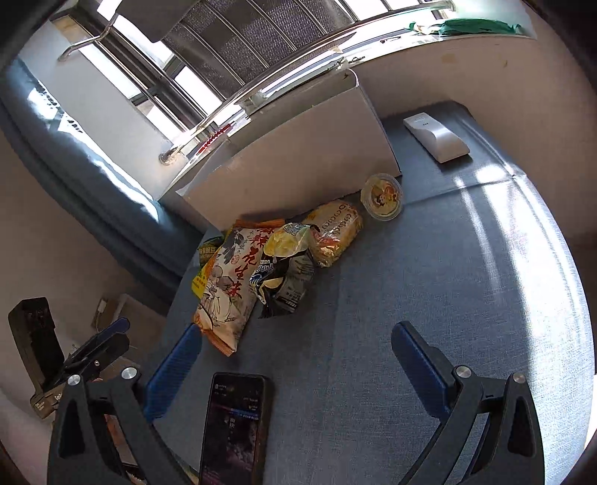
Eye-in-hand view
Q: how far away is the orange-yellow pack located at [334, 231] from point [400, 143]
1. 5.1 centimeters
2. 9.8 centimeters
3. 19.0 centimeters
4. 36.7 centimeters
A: 3
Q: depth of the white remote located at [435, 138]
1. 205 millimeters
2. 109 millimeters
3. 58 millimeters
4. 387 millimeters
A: 1
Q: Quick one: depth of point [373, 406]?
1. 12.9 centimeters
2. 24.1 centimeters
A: 1
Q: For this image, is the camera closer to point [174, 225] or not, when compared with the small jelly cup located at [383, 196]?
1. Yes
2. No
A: 2
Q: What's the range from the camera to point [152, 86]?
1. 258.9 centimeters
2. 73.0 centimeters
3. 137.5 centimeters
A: 2
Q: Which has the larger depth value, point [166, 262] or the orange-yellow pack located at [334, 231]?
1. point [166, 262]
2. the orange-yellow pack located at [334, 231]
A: 1
